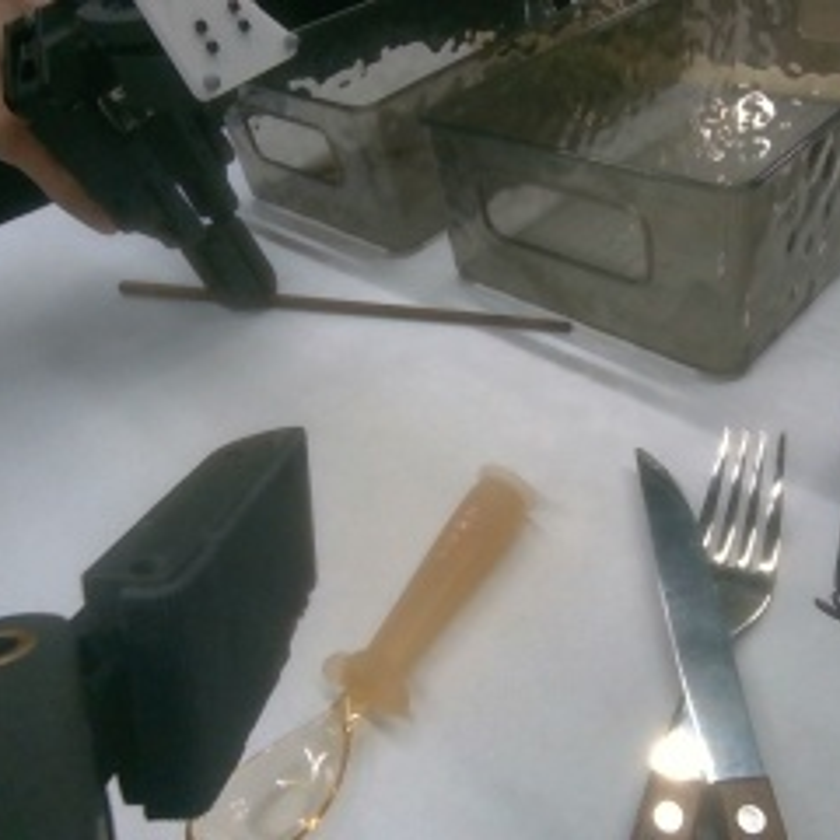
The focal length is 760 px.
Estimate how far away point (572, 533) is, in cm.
23.9
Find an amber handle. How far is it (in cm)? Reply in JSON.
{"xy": [369, 673], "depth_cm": 20.4}
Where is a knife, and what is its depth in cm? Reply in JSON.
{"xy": [733, 792], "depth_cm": 16.5}
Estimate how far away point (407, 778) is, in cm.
18.9
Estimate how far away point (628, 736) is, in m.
0.19
